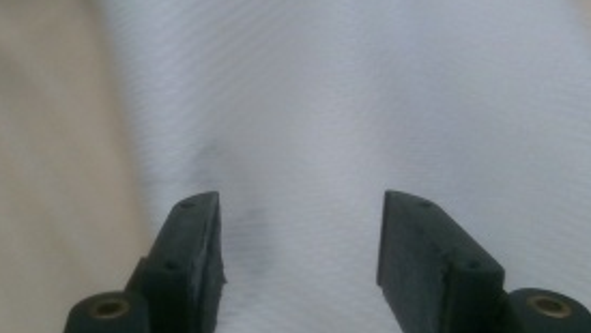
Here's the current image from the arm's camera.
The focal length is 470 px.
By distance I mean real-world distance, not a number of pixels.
The spot at (x=136, y=67) is how far from the spot at (x=398, y=52)?
Answer: About 110 millimetres apart.
Next: depth of the spot at (x=319, y=3) minus depth of the spot at (x=252, y=243).
Answer: Depth difference is 45 millimetres.
distance camera the spot at (x=136, y=67)
Answer: About 197 millimetres from the camera.
I'd like the distance from the camera to the spot at (x=564, y=48).
Answer: Depth: 200 millimetres.
Depth reading at the spot at (x=50, y=71)?
Answer: That's 205 millimetres.
For this image, determine the depth of the spot at (x=398, y=52).
Answer: Roughly 200 millimetres from the viewpoint.
If I'm looking through this camera, how far away is the spot at (x=325, y=243)?
Answer: Estimated at 166 millimetres.
